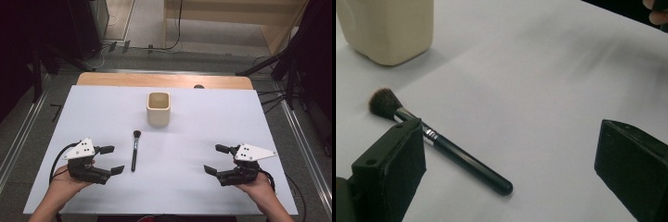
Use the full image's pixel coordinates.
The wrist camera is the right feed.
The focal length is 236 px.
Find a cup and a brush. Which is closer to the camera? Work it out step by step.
Cup: pixel (387, 27), depth ≈ 22.5 cm
Brush: pixel (443, 146), depth ≈ 19.6 cm
Compare the depths: 19.6 < 22.5
Answer: brush
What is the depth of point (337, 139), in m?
0.19
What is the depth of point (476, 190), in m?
0.19
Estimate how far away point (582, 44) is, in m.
0.39
